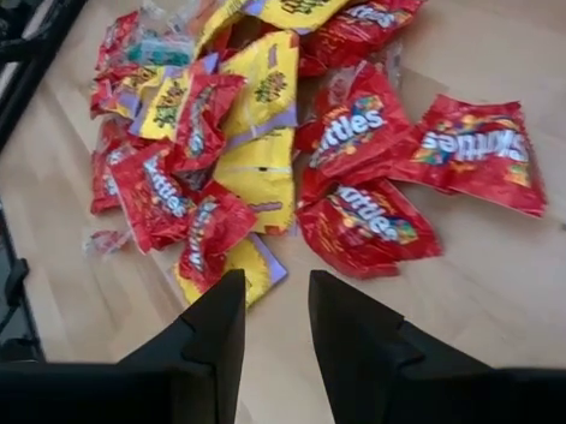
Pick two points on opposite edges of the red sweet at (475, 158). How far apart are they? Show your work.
Real size ≈ 4.4 cm
Edges: (467, 193), (490, 104)
Size in the image = √((490 − 467)² + (193 − 104)²) = 92 px
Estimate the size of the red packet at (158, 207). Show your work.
Real size ≈ 8.0 cm
Edges: (138, 152), (171, 243)
Size in the image = √((171 − 138)² + (243 − 152)²) = 97 px
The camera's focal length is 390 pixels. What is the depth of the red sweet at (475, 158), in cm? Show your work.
Distance from the camera = focal length × real size / size in the image = 390 × 4.4 / 92 = 18.7 cm
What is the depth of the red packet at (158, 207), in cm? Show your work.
Distance from the camera = focal length × real size / size in the image = 390 × 8.0 / 97 = 32.2 cm
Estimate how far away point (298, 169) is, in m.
0.280
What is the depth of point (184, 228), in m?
0.308
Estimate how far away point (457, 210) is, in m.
0.210
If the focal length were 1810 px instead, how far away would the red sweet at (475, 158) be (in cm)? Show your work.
Distance from the camera = focal length × real size / size in the image = 1810 × 4.4 / 92 = 86.6 cm
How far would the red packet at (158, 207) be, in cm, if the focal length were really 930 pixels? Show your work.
Distance from the camera = focal length × real size / size in the image = 930 × 8.0 / 97 = 76.7 cm
